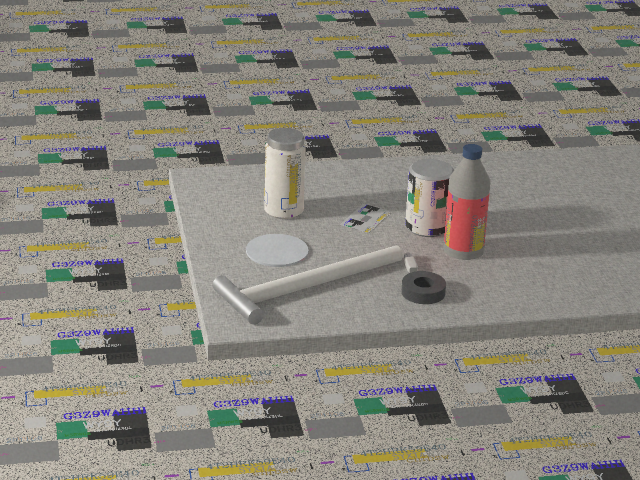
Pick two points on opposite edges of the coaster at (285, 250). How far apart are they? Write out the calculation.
Physical size ~ 9.8 cm
Endpoints: (246, 250), (307, 250)
Size in pixels = 307 - 246 = 61 px
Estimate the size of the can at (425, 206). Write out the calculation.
Physical size ~ 12.6 cm
Endpoints: (421, 235), (432, 159)
Size in pixels = sqrt((432 - 421)**2 + (235 - 159)**2) = 77 px
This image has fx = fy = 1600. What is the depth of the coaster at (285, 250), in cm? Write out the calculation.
Depth = focal length * physical size / size in pixels = 1600 * 9.8 / 61 = 257.0 cm
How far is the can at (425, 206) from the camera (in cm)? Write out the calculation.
Depth = focal length * physical size / size in pixels = 1600 * 12.6 / 77 = 261.8 cm
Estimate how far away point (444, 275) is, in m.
2.520
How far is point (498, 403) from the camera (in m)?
3.601
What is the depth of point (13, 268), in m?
4.046
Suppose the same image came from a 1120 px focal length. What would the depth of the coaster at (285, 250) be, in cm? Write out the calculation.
Depth = focal length * physical size / size in pixels = 1120 * 9.8 / 61 = 179.9 cm
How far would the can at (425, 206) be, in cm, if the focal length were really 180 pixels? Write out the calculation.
Depth = focal length * physical size / size in pixels = 180 * 12.6 / 77 = 29.5 cm
